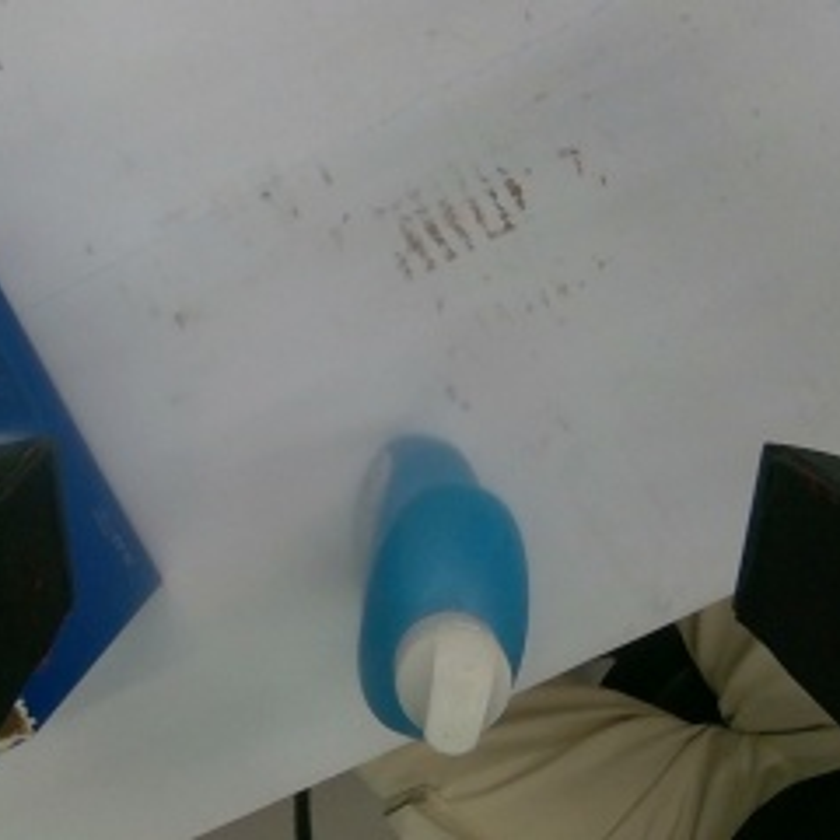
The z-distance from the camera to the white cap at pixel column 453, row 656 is nineteen centimetres.
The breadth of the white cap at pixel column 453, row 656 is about three centimetres.
